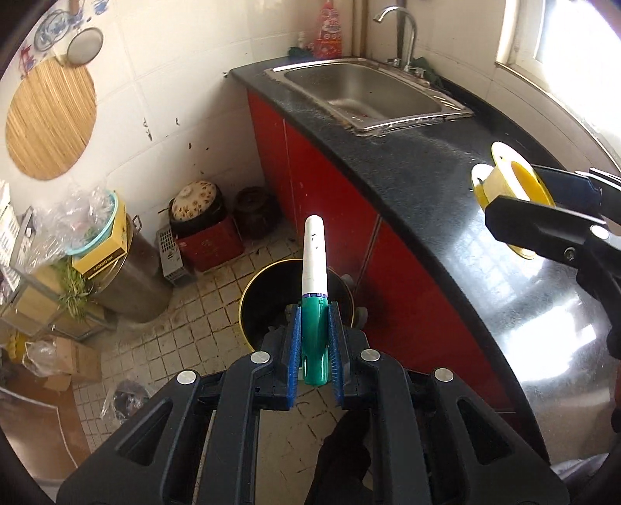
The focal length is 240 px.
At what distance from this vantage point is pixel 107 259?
2.114 ft

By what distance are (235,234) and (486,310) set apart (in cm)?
100.7

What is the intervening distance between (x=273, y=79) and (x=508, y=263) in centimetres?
68.5

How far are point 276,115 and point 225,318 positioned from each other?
2.724ft

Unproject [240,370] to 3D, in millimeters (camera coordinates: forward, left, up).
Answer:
(70, 24, -39)

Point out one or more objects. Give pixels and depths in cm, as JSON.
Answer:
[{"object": "round trash bin", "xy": [271, 287], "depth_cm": 59.2}, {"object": "tiled floor", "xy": [186, 322], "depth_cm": 96.6}, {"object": "pen-shaped tube", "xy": [315, 272], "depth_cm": 13.2}]

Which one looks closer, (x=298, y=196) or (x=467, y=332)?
(x=467, y=332)

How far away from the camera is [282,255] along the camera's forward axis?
1.139 m

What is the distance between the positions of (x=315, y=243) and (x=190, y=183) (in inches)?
41.61

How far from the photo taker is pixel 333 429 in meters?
0.728

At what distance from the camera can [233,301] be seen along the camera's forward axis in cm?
102.4

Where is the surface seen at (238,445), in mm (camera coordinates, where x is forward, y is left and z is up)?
(42, 18, -47)

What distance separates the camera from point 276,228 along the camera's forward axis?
1.221 m

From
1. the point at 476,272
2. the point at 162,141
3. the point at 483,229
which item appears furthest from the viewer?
the point at 162,141

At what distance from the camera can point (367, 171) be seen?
306 mm

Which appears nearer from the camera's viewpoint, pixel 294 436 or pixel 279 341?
pixel 279 341

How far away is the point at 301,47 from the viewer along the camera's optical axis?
2.233 ft

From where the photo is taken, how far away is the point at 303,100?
43.7 centimetres
